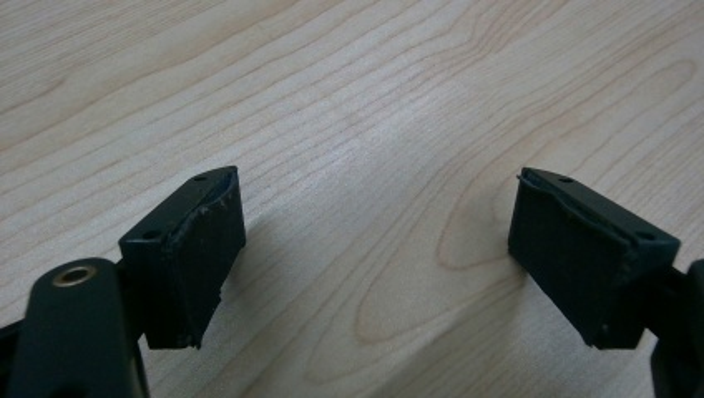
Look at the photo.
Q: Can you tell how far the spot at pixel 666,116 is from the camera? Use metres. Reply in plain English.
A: The camera is separated from the spot at pixel 666,116 by 0.121 m.
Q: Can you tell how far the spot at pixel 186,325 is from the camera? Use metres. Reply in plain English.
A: The camera is separated from the spot at pixel 186,325 by 0.064 m.
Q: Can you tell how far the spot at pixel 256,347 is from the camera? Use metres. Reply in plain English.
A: The camera is separated from the spot at pixel 256,347 by 0.090 m.
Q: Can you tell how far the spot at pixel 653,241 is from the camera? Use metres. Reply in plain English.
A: The camera is separated from the spot at pixel 653,241 by 0.058 m.
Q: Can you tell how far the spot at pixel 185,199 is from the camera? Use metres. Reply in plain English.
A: The camera is separated from the spot at pixel 185,199 by 0.072 m.
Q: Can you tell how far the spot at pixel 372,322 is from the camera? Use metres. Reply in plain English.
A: The camera is separated from the spot at pixel 372,322 by 0.092 m.
